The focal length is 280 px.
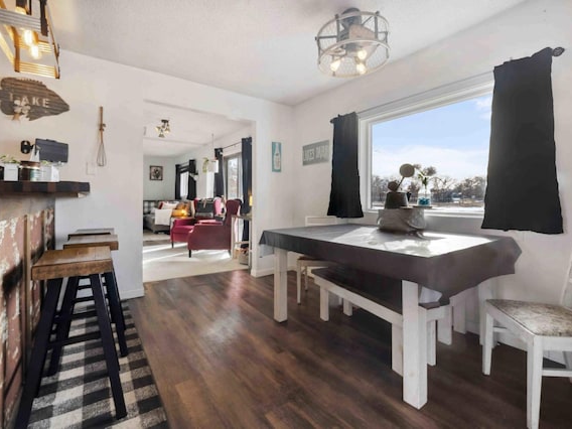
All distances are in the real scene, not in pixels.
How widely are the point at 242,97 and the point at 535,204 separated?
3198mm

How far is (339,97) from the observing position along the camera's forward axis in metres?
3.34

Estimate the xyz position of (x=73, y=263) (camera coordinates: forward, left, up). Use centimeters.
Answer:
(129, 94, -21)

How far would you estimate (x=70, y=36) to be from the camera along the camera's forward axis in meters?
2.41

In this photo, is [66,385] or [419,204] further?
[419,204]

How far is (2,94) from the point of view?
2.41 metres

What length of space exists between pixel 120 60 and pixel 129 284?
2.21m

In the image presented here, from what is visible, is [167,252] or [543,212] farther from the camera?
[167,252]

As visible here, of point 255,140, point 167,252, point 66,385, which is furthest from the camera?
point 167,252

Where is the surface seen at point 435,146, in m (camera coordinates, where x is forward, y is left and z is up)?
(2.54, -1.37, 0.62)

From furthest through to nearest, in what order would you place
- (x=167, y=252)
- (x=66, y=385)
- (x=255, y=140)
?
(x=167, y=252) > (x=255, y=140) > (x=66, y=385)

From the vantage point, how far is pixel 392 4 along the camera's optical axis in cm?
192

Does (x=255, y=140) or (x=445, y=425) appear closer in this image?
(x=445, y=425)

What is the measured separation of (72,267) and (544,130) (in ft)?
8.95

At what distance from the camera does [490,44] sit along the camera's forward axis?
203cm

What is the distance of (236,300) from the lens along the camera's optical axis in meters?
2.83

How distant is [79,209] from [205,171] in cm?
398

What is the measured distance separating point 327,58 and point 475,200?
1.62m

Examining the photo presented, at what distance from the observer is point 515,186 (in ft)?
6.06

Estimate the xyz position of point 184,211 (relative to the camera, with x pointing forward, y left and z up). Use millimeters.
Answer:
(7129, 2491, 64)

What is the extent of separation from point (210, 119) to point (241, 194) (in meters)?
1.79

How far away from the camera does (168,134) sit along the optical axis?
20.0ft

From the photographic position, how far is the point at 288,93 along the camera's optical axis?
3.59m
